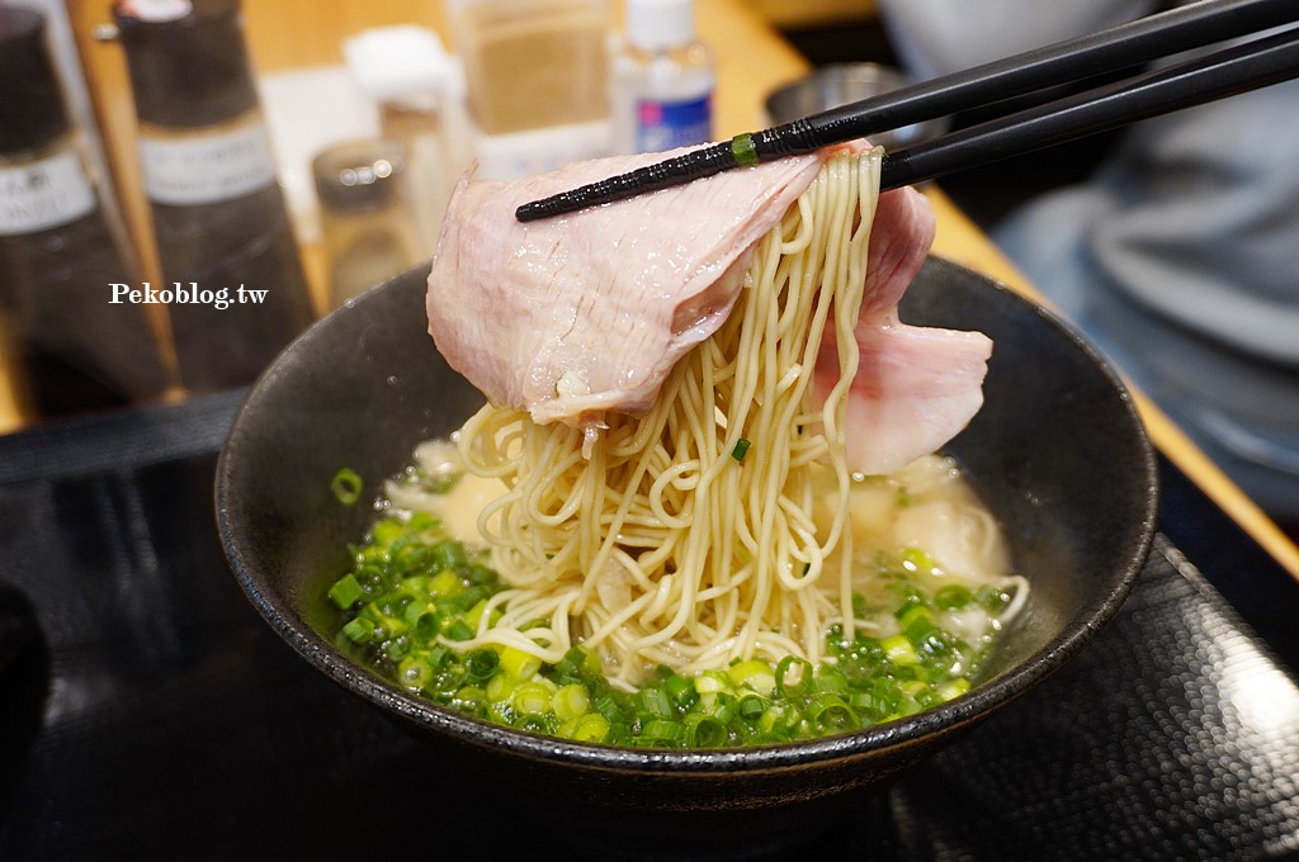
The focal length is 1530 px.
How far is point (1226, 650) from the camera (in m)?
0.41
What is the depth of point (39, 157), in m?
0.46
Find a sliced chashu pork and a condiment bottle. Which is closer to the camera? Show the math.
Sliced chashu pork: pixel (672, 298), depth ~ 31.4 cm
Condiment bottle: pixel (416, 115), depth ~ 57.0 cm
Compare the depths: 31.4 < 57.0
Answer: sliced chashu pork
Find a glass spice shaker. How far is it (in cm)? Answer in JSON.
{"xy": [364, 214], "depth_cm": 52.5}
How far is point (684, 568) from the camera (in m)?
0.36
